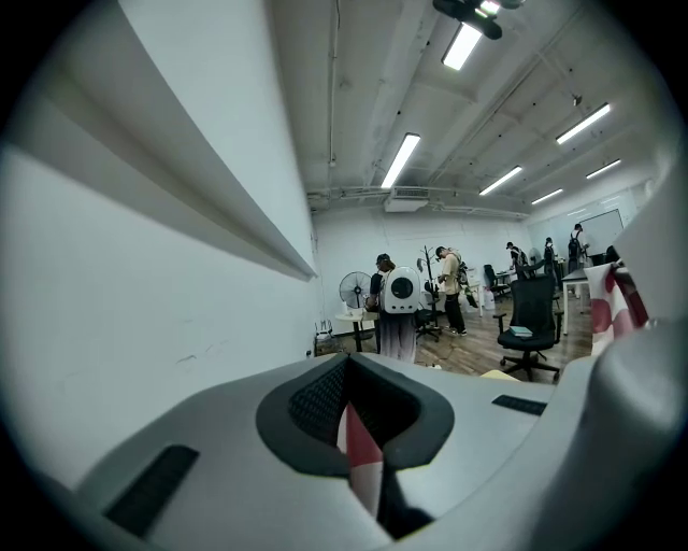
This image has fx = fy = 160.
Give the depth of the spot at pixel column 380, row 138 relative to the camera. Round it.
roughly 6 feet

What is the distance between the camera and the spot at pixel column 358, row 177? Round it.
roughly 9 feet

In the actual world, the spot at pixel column 314, row 250 is how far from the spot at pixel column 380, row 138? Round it.
roughly 7 feet

camera to the spot at pixel column 388, row 139 distance pls
Round it.
roughly 7 feet

whether the spot at pixel column 228, row 352 is farther from the viewer than the spot at pixel column 470, row 186
no

Which one is closer up, the spot at pixel column 435, row 356 or the spot at pixel column 314, row 250?
the spot at pixel column 435, row 356

